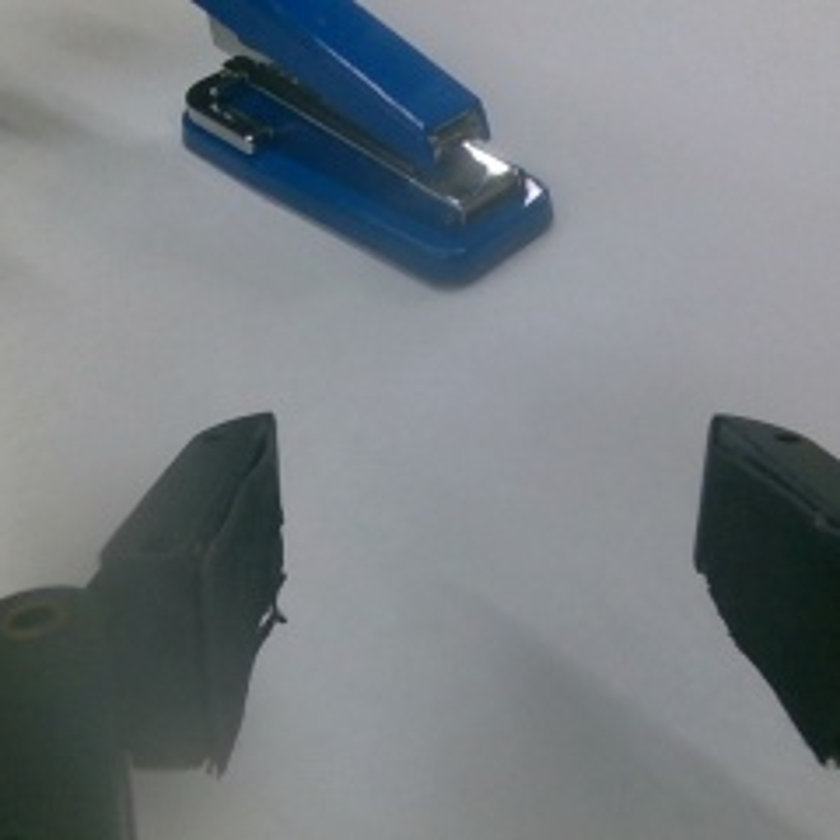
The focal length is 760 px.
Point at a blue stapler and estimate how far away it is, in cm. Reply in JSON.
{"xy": [334, 117], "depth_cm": 22.7}
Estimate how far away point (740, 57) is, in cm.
29.1
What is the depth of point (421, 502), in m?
0.166
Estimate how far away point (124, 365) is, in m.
0.198
